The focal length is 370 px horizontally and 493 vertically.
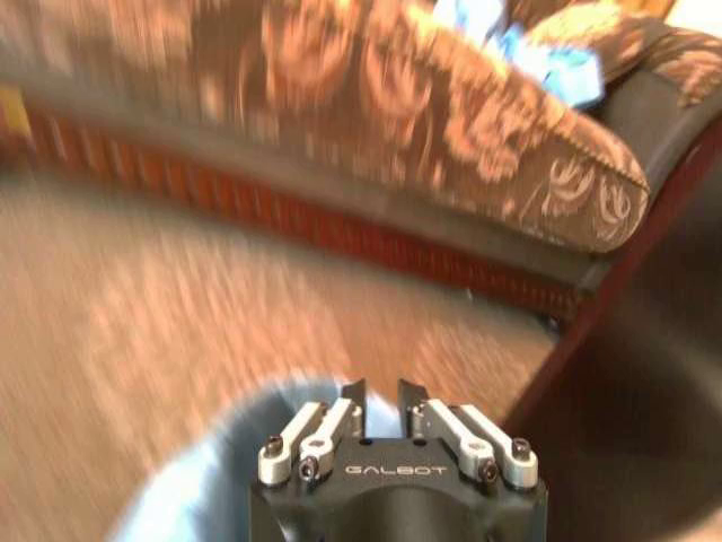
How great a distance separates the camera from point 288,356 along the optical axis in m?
0.695

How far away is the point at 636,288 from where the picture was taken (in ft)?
1.651

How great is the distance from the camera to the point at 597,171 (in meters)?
0.827

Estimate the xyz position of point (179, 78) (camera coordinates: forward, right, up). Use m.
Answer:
(0.518, -0.264, 0.208)

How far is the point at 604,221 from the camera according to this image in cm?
88.3

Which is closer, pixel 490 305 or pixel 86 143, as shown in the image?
pixel 86 143

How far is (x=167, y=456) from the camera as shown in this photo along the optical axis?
49.4cm

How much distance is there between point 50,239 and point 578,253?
1208mm

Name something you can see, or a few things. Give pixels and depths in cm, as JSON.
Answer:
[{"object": "blurred bag", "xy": [204, 486], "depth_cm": 23.8}]

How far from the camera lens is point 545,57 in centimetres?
99.0

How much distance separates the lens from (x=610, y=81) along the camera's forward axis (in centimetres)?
101.5

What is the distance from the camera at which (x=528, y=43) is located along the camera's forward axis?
1.081m

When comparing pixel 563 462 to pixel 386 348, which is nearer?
pixel 563 462

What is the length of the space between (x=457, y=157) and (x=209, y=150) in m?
0.456

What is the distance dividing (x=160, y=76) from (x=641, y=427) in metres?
0.740

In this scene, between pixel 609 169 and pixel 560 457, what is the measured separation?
1.799 feet

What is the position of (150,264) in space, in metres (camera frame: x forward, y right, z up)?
(0.688, -0.405, 0.014)

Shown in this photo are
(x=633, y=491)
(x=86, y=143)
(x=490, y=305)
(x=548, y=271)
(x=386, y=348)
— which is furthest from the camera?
(x=490, y=305)
